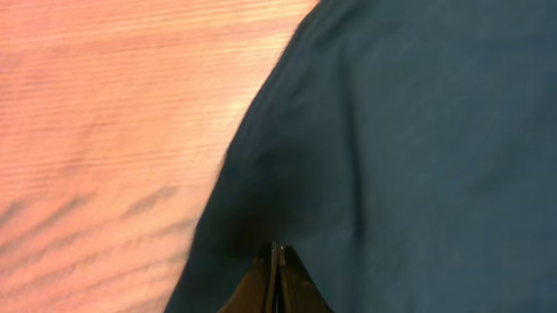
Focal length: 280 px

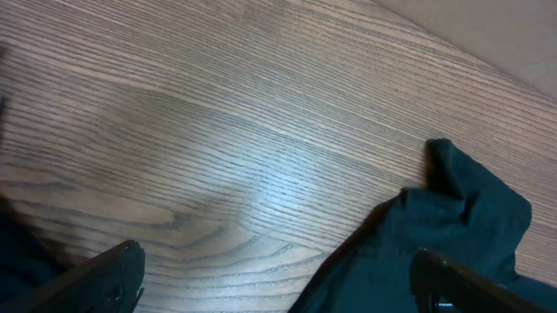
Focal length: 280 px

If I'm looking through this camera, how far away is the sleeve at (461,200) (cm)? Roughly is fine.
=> 28
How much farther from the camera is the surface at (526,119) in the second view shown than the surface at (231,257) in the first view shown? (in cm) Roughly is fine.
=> 19
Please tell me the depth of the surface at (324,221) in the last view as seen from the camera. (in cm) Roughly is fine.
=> 26
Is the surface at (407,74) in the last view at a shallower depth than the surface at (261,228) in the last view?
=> No
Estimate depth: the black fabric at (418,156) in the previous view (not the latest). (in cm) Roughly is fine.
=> 16
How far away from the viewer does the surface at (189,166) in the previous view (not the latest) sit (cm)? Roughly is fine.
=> 16
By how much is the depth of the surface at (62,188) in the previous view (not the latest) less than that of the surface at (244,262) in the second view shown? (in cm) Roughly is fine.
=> 8
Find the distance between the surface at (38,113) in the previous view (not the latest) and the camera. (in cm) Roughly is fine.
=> 16
